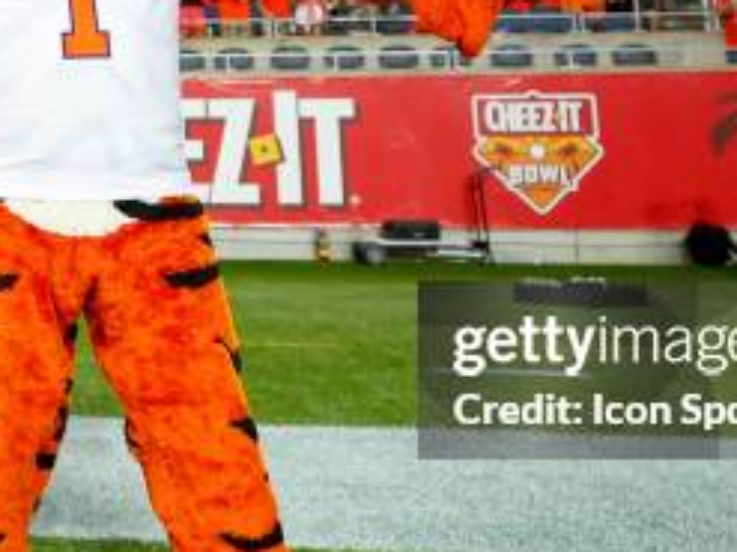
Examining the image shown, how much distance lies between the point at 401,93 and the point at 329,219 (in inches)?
63.1

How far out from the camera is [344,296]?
9.66 metres

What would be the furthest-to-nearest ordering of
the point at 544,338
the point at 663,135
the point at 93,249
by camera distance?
the point at 663,135
the point at 544,338
the point at 93,249

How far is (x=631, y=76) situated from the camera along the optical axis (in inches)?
489

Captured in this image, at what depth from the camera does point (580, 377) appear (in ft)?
13.0

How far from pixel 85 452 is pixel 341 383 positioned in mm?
1790

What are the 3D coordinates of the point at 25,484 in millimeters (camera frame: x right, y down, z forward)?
(-732, 443, 2430)

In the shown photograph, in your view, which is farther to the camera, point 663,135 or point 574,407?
point 663,135

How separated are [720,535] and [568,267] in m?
8.89

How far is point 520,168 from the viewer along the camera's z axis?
12603mm

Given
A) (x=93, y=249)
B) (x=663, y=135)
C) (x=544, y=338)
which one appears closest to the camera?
(x=93, y=249)

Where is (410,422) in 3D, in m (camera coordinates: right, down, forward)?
(0.17, 0.62, 5.08)

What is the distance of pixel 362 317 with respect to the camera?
842 centimetres

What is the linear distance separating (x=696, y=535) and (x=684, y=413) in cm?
75

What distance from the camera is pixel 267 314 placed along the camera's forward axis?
8494 mm

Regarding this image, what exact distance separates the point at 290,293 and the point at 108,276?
7.44 metres

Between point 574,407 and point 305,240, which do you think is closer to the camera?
point 574,407

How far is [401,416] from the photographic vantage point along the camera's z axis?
17.1 feet

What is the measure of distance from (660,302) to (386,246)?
28.2 feet

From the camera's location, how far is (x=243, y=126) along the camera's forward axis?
12672 mm

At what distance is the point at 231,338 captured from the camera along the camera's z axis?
2.54m

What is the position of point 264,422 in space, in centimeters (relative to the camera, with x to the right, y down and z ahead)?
(-46, 63, 502)

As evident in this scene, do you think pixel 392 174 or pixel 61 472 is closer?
pixel 61 472
